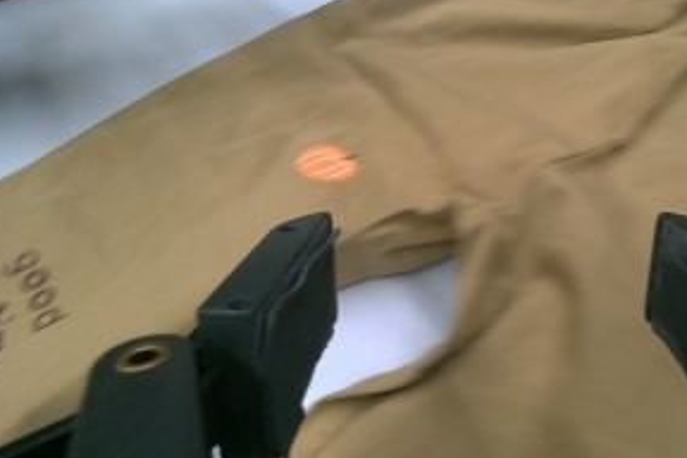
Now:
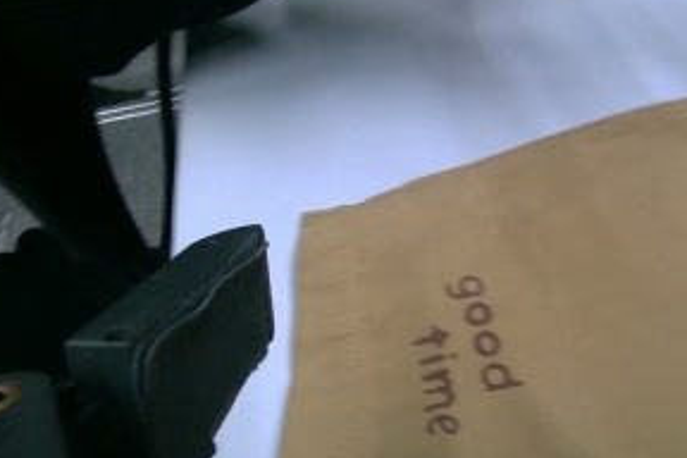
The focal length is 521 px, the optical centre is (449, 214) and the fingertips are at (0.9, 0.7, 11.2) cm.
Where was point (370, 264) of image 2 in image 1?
out of view
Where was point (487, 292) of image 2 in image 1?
[42, 259]
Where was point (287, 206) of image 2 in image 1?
out of view
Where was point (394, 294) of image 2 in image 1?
out of view
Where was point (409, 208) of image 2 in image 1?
out of view
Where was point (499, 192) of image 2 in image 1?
[58, 178]
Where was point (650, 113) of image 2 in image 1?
[188, 78]
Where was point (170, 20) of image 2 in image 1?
out of view
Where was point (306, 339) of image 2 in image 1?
out of view
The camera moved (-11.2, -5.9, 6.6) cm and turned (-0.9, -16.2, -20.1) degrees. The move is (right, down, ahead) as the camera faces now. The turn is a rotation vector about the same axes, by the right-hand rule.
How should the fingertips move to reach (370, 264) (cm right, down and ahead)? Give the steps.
Match in image 1: out of view, so can't triangulate
Estimated depth ~ 19.0 cm
Right of the camera = (x - centre x) * depth / focal length = (370 - 449) * 19.0 / 521 = -2.9 cm
Down from the camera = (y - centre y) * depth / focal length = (264 - 214) * 19.0 / 521 = 1.8 cm
Offset = (right, down, depth) - fingertips = (-2.9, 1.8, 19.0) - (0.9, 0.7, 11.2) = (-3.8, 1.1, 7.8) cm
Between the fingers? no
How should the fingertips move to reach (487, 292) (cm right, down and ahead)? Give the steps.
Match in image 1: (42, 259)
Lens distortion: small
Corrected for the turn = (42, 259) rotated by (0.9, 16.2, 20.1) degrees = (247, 147)
Shift in x = 247 - 487 = -240 px
Pixels from centre = 247 - 449 = -202 px
Depth = (focal length * move right - pixels from centre * move ahead) / shift = (521 * (-11.2) - (-202) * 6.6) / (-240) = (-5835.2 - (-1333.2)) / (-240) = -4502 / (-240) = 18.8 cm
Right of the camera = (x - centre x) * depth / focal length = (487 - 449) * 18.8 / 521 = 1.4 cm
Down from the camera = (y - centre y) * depth / focal length = (292 - 214) * 18.8 / 521 = 2.8 cm
Offset = (right, down, depth) - fingertips = (1.4, 2.8, 18.8) - (0.9, 0.7, 11.2) = (0.5, 2.1, 7.6) cm
Between the fingers? no
